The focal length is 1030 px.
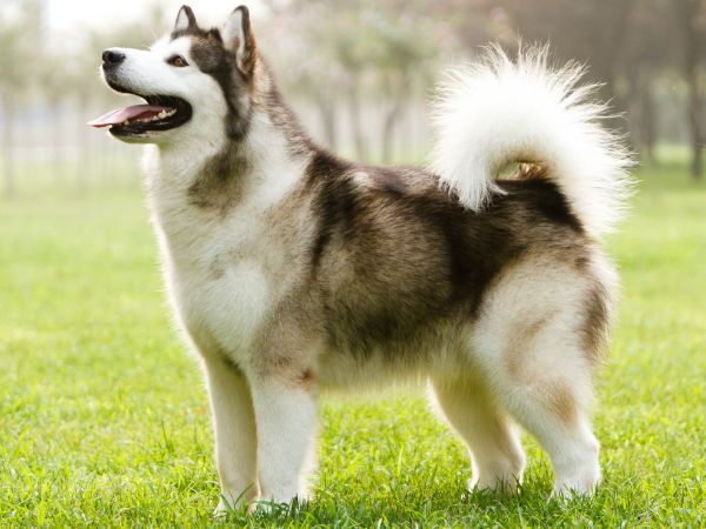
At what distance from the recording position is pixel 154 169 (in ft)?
12.5

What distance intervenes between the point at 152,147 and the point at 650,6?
30356mm

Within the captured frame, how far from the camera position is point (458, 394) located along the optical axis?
4.23 meters

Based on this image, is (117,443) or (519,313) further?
(117,443)

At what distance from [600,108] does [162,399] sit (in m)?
3.18

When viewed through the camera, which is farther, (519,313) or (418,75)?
(418,75)

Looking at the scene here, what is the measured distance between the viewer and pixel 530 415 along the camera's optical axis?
12.5 ft

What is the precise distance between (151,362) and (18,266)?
20.6 feet

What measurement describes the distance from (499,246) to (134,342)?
4.64 m

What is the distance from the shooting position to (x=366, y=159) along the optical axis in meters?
38.8

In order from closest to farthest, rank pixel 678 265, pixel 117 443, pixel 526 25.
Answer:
1. pixel 117 443
2. pixel 678 265
3. pixel 526 25

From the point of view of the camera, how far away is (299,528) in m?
3.60

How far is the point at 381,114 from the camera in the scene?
172ft

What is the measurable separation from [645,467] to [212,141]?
2.37m

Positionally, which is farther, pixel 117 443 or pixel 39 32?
pixel 39 32

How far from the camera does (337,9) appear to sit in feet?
102

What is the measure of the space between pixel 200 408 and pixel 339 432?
102 centimetres

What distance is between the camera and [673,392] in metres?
6.12

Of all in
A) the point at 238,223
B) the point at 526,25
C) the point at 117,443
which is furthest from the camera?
the point at 526,25

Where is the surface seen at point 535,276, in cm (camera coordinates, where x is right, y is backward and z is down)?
(68, -382, 5)

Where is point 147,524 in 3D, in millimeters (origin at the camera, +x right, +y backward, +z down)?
(-747, -3757, 948)

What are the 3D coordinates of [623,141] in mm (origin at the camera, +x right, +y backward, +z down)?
(1215, -4647, -553)

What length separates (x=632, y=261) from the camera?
12.8m
